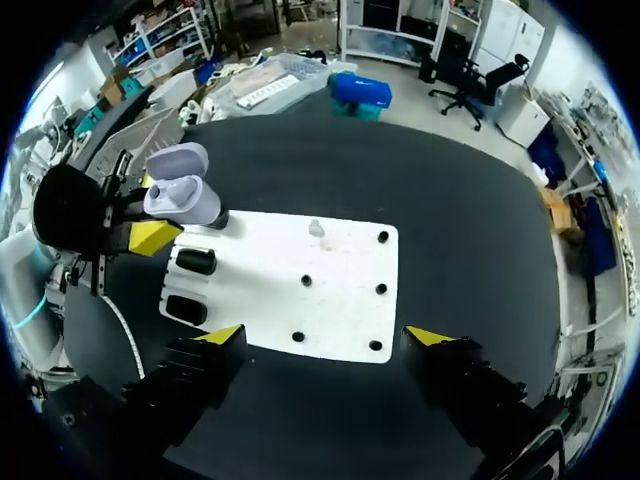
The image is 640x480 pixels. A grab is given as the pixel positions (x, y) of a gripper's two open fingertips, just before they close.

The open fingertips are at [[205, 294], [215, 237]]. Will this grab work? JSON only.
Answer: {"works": true}

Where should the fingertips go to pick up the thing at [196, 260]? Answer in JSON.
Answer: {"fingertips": [[197, 282], [207, 245]]}

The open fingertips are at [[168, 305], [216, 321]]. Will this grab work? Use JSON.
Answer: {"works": true}

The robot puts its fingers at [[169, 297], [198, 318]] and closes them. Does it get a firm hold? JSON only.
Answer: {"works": false, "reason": "finger_hits_object"}

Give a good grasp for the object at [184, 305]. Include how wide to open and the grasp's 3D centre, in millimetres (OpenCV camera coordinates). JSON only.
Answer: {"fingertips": [[187, 329], [195, 290]], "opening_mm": 50, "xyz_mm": [-161, 71, 211]}

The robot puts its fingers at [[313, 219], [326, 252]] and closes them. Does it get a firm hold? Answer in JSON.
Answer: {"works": true}

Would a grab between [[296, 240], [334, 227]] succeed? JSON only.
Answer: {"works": true}

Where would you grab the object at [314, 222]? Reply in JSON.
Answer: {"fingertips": [[301, 237], [333, 233]]}

